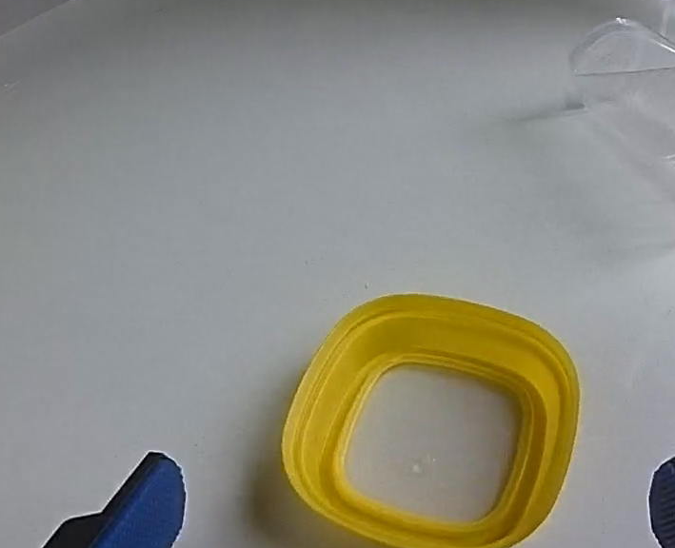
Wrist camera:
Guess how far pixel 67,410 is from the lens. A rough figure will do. Approximately 18 cm.
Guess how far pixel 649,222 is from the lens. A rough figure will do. Approximately 20 cm.
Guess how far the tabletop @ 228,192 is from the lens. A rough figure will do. Approximately 24 cm.
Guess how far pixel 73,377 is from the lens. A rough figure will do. Approximately 19 cm.
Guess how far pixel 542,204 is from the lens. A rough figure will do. Approximately 21 cm.
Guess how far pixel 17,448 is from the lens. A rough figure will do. Approximately 17 cm.
